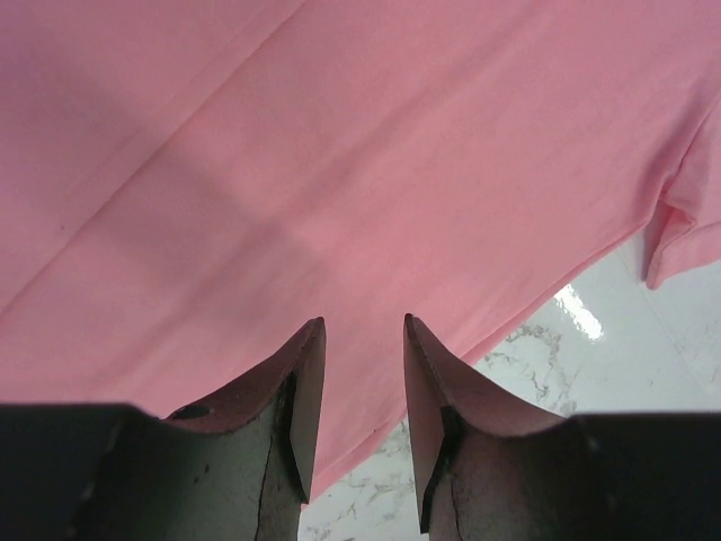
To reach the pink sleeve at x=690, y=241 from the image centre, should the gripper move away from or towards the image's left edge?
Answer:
away from
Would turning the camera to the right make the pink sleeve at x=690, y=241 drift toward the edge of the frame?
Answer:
no
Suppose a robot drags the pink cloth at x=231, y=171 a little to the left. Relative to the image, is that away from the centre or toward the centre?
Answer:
away from the centre
